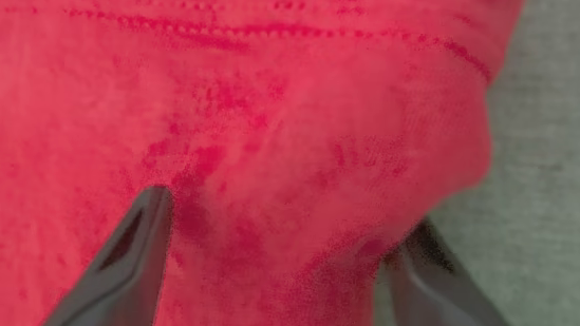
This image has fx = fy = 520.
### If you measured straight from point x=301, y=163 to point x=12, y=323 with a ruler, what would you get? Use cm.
Straight line: 8.4 centimeters.

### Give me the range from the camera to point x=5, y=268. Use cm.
The depth is 12.4 centimeters.

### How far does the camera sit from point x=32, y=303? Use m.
Close to 0.121 meters.

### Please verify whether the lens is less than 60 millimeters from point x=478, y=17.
No

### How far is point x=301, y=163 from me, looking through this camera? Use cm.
10.0 centimeters.

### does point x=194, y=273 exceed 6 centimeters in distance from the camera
Yes

